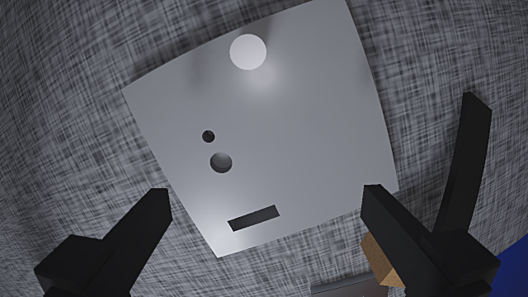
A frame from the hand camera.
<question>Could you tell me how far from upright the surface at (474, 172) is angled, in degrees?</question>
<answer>68</answer>
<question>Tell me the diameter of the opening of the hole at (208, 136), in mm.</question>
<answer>10</answer>
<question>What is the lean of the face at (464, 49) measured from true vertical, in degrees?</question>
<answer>90</answer>
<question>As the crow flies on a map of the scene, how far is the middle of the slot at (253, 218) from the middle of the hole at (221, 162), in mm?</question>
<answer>56</answer>
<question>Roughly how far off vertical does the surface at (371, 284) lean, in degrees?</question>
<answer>89</answer>
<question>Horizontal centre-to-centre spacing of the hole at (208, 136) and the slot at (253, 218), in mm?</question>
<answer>79</answer>
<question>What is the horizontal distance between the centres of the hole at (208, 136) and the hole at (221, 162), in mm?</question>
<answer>23</answer>
